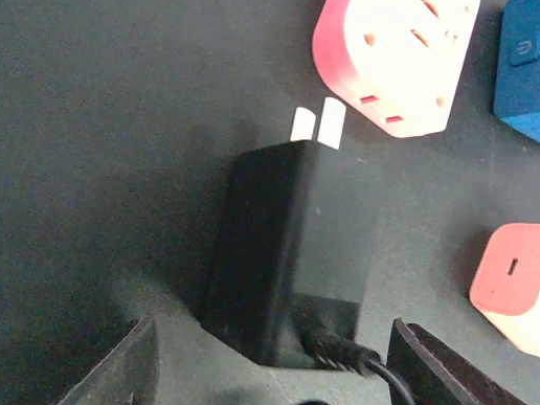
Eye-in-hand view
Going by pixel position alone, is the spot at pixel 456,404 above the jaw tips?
No

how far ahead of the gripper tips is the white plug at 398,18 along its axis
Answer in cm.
6.8 centimeters

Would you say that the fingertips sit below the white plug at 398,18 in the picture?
Yes

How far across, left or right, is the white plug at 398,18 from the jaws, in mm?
Right: 38 millimeters

